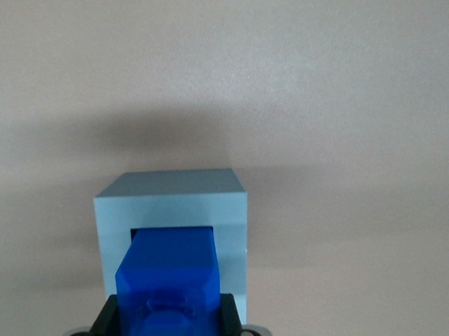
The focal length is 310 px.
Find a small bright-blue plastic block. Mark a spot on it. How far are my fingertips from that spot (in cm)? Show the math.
Where the fingertips would meet: pixel (173, 302), depth: about 15.5 cm
Small bright-blue plastic block: pixel (167, 275), depth: about 13.7 cm
Forward = object depth - fingertip depth = 13.7 - 15.5 = -1.8 cm
Right of the fingertips: about -0.2 cm
Down from the fingertips: about -1.8 cm
Straight-line distance = sqrt(forward^2 + right^2 + down^2) = sqrt((-1.8)^2 + (-0.2)^2 + (-1.8)^2) = 2.6 cm
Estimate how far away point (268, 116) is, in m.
0.25
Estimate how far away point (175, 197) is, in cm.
18.4
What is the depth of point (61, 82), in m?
0.24
